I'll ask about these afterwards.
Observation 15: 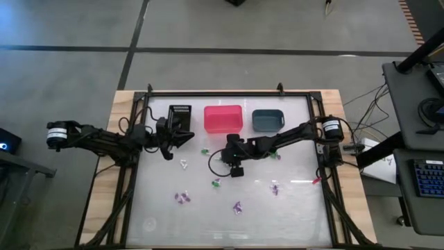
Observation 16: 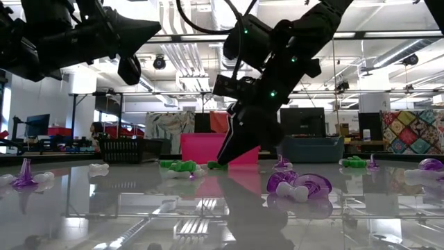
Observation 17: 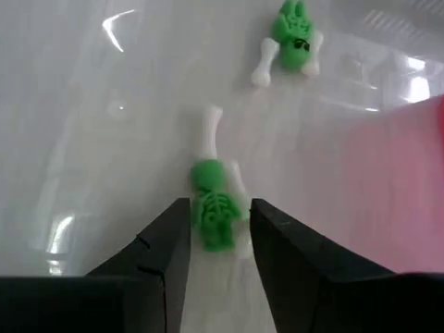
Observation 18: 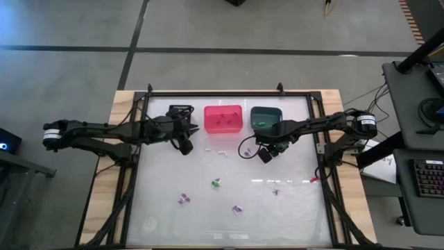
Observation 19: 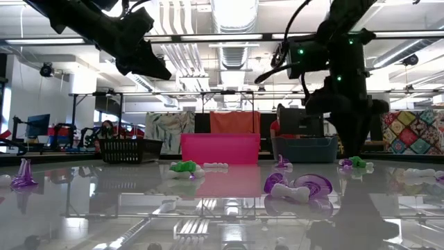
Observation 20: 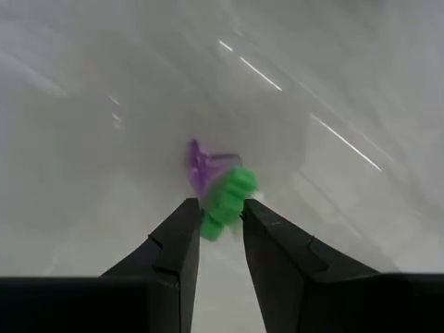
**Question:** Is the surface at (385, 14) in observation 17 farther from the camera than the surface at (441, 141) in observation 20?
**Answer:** yes

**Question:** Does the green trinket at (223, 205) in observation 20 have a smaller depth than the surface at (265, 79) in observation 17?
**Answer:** yes

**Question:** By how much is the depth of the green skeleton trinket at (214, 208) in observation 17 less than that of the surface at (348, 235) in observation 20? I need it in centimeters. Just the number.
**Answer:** 3.5

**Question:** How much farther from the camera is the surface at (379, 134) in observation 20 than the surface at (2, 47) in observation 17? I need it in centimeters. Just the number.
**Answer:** 2.5

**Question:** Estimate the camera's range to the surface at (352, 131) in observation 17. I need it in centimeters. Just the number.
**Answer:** 15.2

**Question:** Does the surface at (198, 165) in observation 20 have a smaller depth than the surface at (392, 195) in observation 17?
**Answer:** yes

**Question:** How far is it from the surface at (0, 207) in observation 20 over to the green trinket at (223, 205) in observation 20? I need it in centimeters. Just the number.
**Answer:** 9.3

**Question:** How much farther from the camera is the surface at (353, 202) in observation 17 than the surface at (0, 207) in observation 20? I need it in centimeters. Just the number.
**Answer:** 2.3

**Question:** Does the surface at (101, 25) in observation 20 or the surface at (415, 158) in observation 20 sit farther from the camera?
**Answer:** surface at (415, 158) in observation 20

